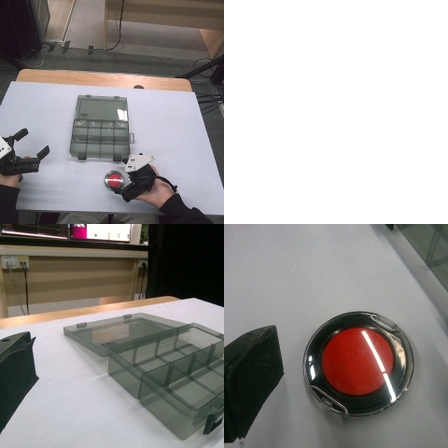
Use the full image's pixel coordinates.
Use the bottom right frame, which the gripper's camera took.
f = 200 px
**Question:** Can I get the width of the red round case located at (358, 362)?
**Answer:** To fit around the red round case located at (358, 362), the fingers should spread 0.061m.

